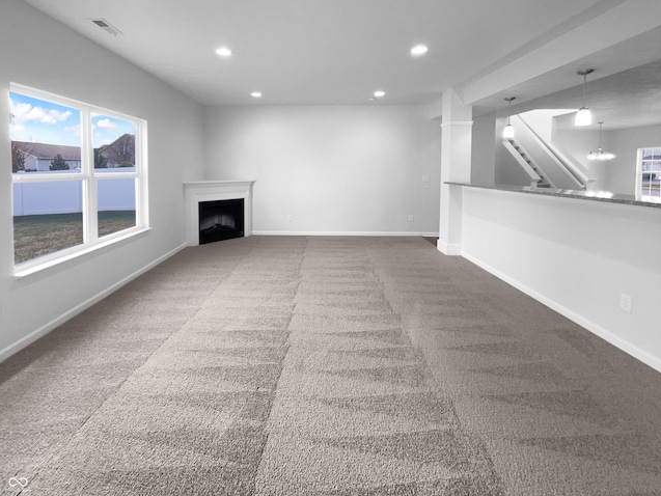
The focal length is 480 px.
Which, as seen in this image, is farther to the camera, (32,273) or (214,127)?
(214,127)

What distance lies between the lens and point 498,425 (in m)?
2.35

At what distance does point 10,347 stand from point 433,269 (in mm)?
4576

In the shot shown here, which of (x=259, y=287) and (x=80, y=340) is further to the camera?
(x=259, y=287)

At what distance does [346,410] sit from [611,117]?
1044 cm

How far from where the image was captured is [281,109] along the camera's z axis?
9142 mm

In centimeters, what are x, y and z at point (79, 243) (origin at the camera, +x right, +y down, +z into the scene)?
(-243, -5, 462)

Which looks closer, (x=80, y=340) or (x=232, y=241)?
(x=80, y=340)

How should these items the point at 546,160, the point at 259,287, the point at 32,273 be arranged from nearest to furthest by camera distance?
1. the point at 32,273
2. the point at 259,287
3. the point at 546,160

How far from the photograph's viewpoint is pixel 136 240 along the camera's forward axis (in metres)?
5.72

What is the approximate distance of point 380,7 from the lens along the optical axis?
11.7ft

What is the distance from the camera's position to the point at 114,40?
14.7 feet

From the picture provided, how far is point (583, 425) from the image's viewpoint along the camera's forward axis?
2.34 metres

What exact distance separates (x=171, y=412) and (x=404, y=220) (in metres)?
7.35

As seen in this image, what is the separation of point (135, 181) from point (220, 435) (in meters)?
4.54

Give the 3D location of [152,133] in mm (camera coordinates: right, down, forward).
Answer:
(-2311, -1484, 6186)

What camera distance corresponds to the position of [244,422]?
2375 millimetres

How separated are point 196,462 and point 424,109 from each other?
26.7 ft

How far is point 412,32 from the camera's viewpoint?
13.7 ft

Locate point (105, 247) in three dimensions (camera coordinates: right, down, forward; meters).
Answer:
(-2.26, -0.01, 4.79)

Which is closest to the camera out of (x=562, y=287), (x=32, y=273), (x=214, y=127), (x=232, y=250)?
(x=32, y=273)

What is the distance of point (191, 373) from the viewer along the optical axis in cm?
298

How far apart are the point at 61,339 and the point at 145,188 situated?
2903 millimetres
